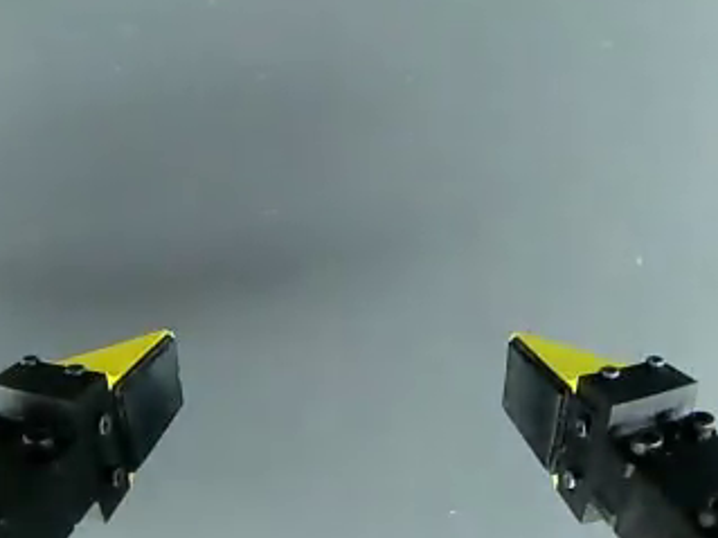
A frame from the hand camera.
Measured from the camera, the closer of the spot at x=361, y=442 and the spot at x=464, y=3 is the spot at x=464, y=3.
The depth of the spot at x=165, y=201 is 241 millimetres.
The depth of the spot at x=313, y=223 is 247 millimetres.
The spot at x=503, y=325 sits 263 millimetres from the camera.
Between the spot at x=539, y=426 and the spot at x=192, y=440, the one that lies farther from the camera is the spot at x=192, y=440.
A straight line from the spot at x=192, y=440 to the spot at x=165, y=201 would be 143 millimetres long.
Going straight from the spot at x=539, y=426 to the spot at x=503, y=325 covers 171 millimetres.
